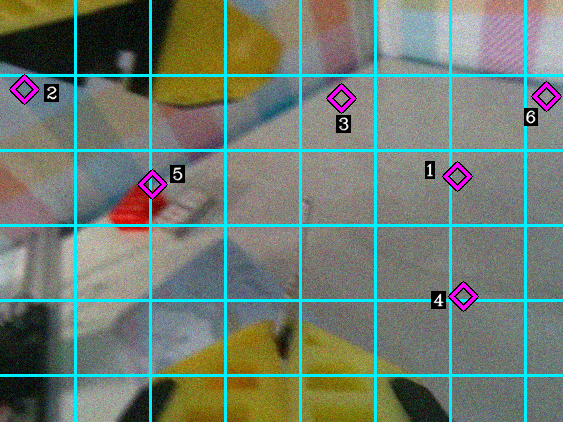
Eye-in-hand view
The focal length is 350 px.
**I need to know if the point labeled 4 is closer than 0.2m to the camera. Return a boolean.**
false

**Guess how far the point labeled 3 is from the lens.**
The camera is separated from the point labeled 3 by 0.632m.

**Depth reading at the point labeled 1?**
From the viewpoint of this photo, the point labeled 1 is 0.403m away.

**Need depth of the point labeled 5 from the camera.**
From the viewpoint of this photo, the point labeled 5 is 0.685m away.

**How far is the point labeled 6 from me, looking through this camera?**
The camera depth at the point labeled 6 is 0.456m.

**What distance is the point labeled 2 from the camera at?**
The camera is separated from the point labeled 2 by 0.518m.

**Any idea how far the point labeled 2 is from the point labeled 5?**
The straight-line distance between the point labeled 2 and the point labeled 5 is 0.252m.

